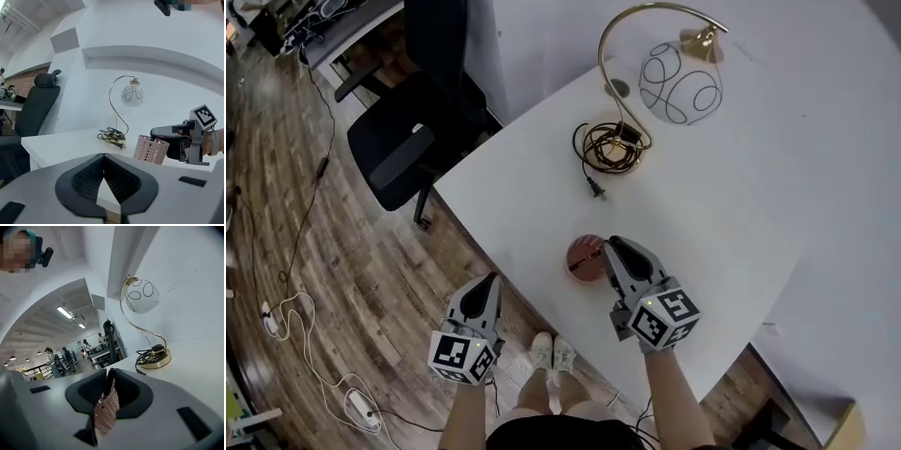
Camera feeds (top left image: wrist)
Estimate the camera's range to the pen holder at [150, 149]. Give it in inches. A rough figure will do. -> Around 8 in
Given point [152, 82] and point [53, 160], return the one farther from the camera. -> Point [152, 82]
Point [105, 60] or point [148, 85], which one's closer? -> Point [148, 85]
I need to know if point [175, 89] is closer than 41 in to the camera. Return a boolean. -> True
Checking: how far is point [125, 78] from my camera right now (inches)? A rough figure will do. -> Around 29 in
